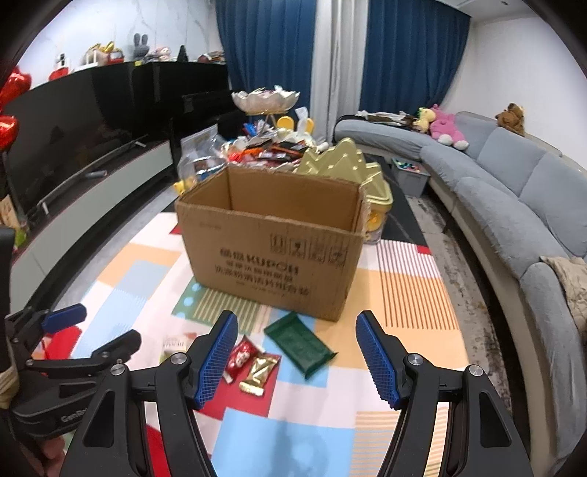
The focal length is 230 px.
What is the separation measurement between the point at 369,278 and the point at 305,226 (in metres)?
0.213

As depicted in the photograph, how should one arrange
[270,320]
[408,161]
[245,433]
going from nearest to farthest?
[245,433] < [270,320] < [408,161]

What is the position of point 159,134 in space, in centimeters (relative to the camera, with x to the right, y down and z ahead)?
(-112.9, -97.2, 142.8)

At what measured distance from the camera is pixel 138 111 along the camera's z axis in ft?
4.008

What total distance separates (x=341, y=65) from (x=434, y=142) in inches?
52.58

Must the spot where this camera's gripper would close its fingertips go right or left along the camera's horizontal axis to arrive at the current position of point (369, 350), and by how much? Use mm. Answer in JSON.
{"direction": "right", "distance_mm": 34}

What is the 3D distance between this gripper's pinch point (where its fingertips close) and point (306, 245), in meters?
0.113

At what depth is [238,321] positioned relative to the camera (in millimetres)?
306

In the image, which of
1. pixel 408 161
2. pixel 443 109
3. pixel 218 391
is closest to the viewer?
pixel 218 391

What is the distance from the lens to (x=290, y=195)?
361 millimetres

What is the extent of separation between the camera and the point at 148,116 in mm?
1300

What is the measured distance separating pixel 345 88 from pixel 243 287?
2624 mm

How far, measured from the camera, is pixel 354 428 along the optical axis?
0.196 m

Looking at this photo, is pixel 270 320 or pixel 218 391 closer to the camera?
pixel 218 391

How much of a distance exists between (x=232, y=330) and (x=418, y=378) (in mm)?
89

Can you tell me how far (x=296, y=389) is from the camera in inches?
9.26

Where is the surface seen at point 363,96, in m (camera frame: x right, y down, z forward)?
(0.759, -1.770, 2.040)

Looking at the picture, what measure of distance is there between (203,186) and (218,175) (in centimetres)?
4.4

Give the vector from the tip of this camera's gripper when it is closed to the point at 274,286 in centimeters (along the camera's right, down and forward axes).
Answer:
(-2.9, 0.6, 15.9)

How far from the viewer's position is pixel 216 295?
1.114 ft

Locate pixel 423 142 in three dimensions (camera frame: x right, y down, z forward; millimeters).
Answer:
(1074, -928, 1529)

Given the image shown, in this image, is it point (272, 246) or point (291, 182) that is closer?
point (272, 246)

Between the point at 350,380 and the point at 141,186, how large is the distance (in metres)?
1.650

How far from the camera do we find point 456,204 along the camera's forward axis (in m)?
1.052

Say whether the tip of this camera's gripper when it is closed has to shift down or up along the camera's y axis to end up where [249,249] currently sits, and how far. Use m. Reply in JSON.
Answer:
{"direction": "up", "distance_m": 0.041}

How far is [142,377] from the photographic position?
64mm
